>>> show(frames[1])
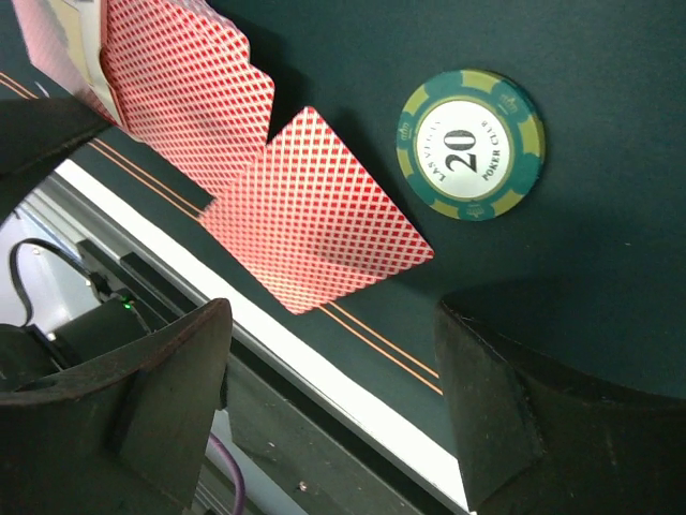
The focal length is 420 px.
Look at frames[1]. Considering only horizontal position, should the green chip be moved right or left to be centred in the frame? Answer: Left
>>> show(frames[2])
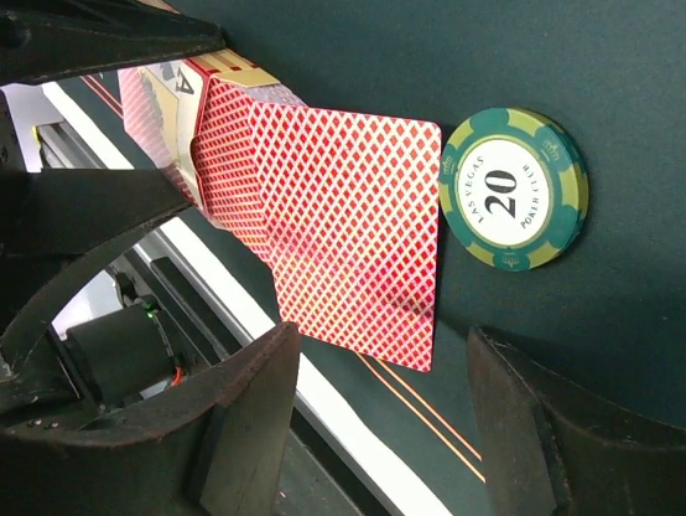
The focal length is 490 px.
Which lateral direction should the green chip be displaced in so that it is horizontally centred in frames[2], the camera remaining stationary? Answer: Left
